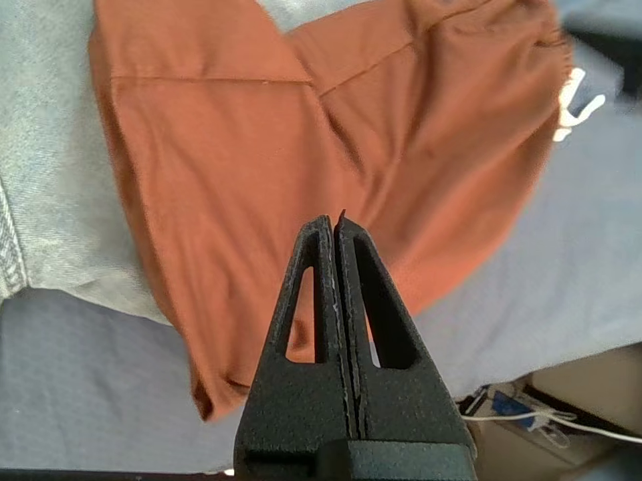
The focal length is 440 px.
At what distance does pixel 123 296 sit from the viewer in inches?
10.22

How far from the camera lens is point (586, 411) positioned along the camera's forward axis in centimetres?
121.9

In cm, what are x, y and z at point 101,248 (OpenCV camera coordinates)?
(-12.7, 0.5, 24.2)

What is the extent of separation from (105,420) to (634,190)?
673 mm

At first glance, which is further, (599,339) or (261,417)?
(599,339)

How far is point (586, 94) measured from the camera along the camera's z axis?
0.504 metres

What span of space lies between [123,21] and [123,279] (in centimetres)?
14.3

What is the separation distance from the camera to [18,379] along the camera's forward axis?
0.805 feet

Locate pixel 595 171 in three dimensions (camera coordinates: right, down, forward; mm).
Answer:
(329, -83, 540)

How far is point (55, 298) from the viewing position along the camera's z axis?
0.817 ft

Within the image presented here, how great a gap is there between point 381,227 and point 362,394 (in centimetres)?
25.1

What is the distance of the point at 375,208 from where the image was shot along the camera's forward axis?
1.041 ft

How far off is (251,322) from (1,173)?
0.505 ft

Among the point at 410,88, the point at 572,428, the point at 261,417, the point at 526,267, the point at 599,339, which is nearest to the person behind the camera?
the point at 261,417

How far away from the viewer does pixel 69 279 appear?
0.768 feet

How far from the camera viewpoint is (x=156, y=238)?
0.730ft

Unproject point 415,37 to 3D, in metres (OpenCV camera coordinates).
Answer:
(0.072, -0.156, 0.337)

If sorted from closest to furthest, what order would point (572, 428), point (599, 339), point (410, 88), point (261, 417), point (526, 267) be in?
1. point (261, 417)
2. point (410, 88)
3. point (526, 267)
4. point (599, 339)
5. point (572, 428)

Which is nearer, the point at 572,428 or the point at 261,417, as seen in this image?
the point at 261,417

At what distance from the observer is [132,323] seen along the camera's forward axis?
0.278 metres

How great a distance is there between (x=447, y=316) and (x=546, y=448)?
1.080 metres

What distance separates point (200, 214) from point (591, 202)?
50.5 centimetres

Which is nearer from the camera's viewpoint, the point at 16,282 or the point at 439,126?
the point at 16,282
